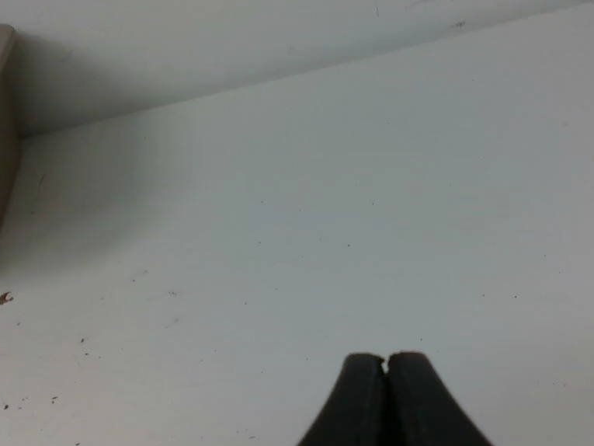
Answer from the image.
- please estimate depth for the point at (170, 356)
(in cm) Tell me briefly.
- The range from the camera to the point at (170, 356) is 36.4 centimetres.
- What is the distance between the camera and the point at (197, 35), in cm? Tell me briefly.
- Along the camera's viewing axis, the point at (197, 35) is 58.8 centimetres out.
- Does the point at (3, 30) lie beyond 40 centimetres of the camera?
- Yes
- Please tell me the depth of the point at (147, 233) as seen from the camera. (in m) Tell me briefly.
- The point at (147, 233) has a depth from the camera of 0.457 metres.
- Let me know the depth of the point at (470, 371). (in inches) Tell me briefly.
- The camera sees the point at (470, 371) at a depth of 12.4 inches.
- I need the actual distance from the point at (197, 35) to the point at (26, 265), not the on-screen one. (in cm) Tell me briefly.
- From the point at (197, 35) to the point at (26, 265) it is 23.9 centimetres.
